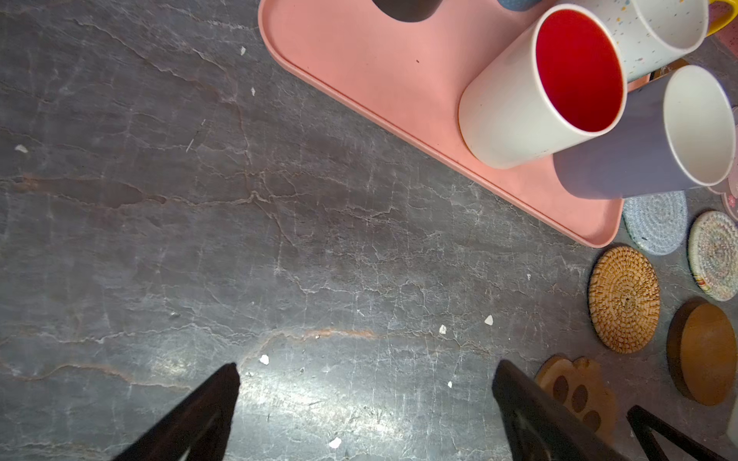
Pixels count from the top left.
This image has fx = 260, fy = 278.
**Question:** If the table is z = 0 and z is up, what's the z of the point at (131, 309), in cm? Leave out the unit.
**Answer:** 0.0

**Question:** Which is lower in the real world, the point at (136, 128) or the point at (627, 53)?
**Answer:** point at (136, 128)

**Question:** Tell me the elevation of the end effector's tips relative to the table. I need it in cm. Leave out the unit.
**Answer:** 10.9

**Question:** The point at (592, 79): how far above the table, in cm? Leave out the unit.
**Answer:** 6.8

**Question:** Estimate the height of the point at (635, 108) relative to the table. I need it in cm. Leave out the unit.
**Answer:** 7.4

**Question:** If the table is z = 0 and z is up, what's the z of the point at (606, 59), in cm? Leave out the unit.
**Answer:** 7.9

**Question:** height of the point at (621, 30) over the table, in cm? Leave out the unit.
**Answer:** 8.8

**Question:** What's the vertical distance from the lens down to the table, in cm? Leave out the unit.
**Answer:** 20.2

